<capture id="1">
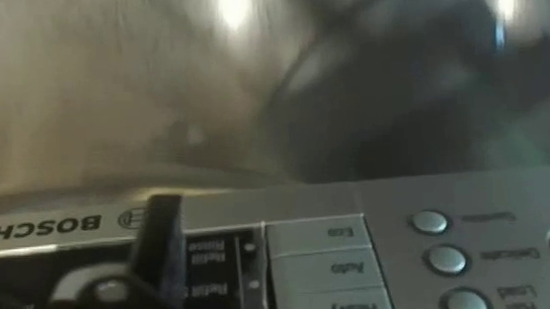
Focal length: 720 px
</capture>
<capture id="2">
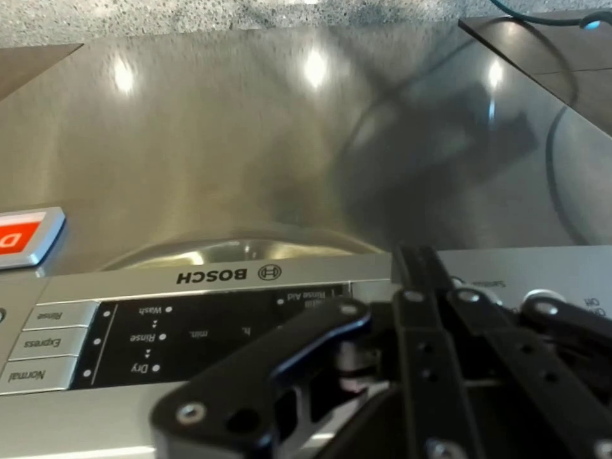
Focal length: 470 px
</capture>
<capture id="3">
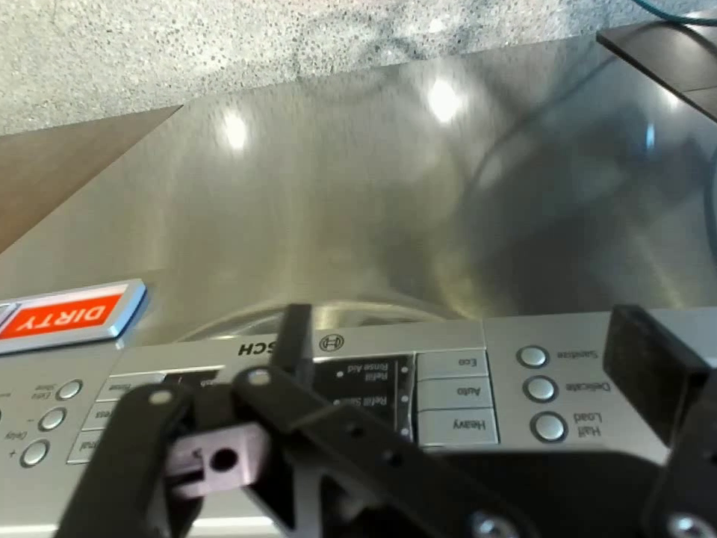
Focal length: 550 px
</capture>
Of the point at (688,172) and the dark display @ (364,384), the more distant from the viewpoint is the point at (688,172).
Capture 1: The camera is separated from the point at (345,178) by 11.1 inches.
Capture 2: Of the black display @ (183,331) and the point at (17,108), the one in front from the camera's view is the black display @ (183,331).
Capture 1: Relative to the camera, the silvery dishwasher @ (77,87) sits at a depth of 15.5 inches.
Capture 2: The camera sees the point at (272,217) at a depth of 12.2 inches.
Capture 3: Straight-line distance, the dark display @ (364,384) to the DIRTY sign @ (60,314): 8.3 inches.
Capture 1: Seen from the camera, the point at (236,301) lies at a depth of 7.6 inches.
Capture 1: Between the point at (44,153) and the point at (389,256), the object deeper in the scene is the point at (44,153).
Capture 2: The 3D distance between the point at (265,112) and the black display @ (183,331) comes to 12.4 inches.
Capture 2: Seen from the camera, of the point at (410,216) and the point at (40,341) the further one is the point at (410,216).
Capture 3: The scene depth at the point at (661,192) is 14.3 inches.
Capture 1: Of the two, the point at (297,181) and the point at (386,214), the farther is the point at (297,181).
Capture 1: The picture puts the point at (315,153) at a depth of 12.0 inches.
